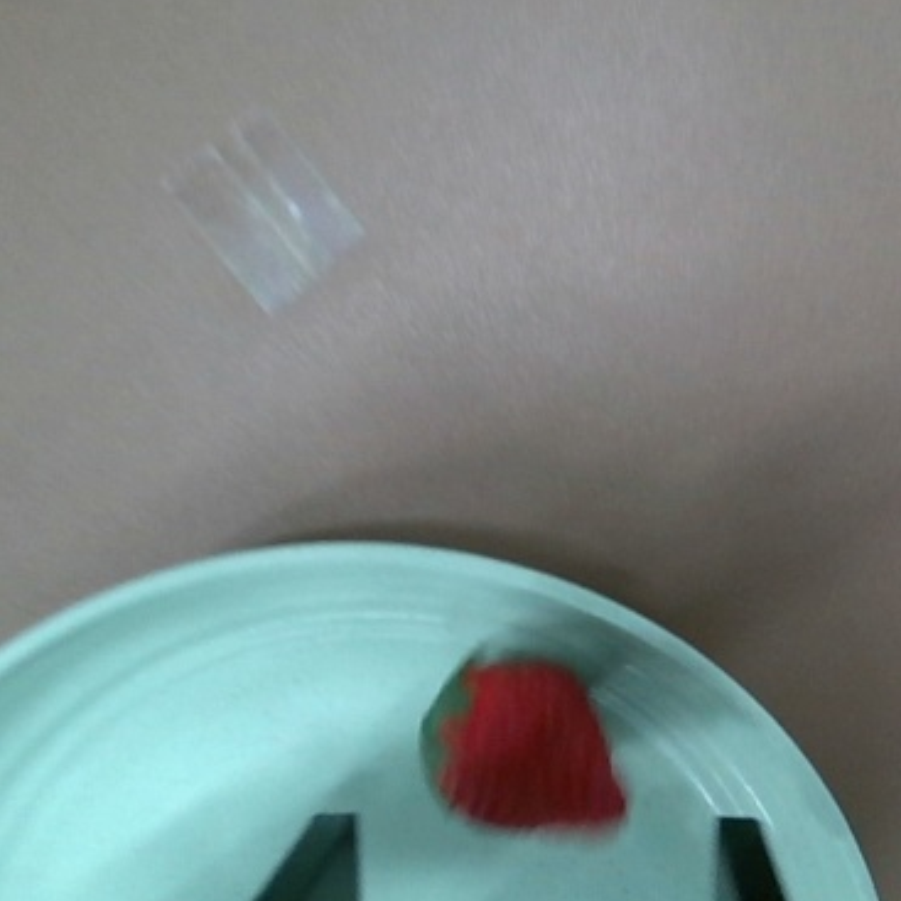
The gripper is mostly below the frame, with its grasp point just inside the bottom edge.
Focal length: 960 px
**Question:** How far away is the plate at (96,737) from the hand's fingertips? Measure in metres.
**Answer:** About 0.08 m

